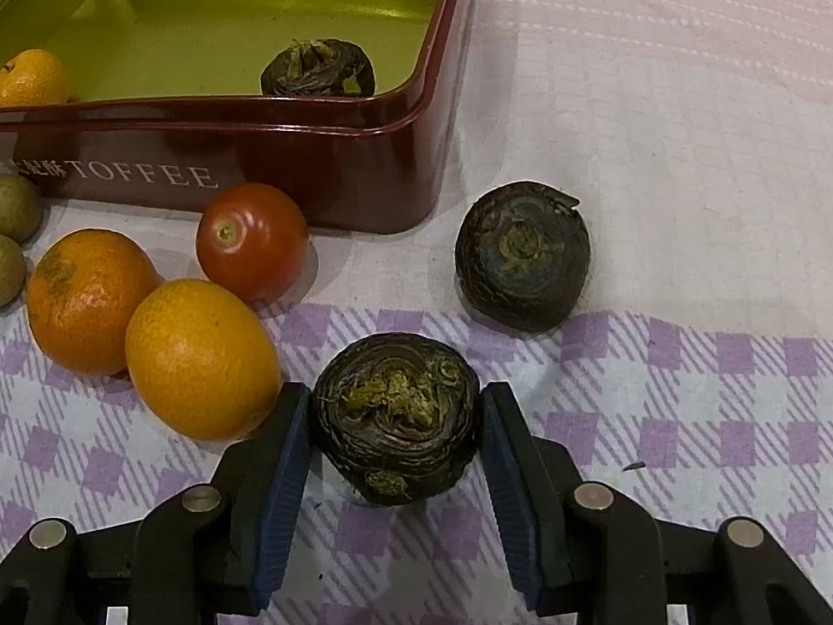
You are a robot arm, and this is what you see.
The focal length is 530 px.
Query: Suppose the robot spins its wrist half a turn around the camera's viewing axis. Would the bigger tomato near column 251, row 232 then appear right or left of the dark wrinkled fruit near column 394, row 401?
Result: right
Query: Looking at a see-through print of this image from the printed side, is the dark wrinkled fruit near column 394, row 401 to the left or right of the bigger tomato near column 251, row 232?
Result: right
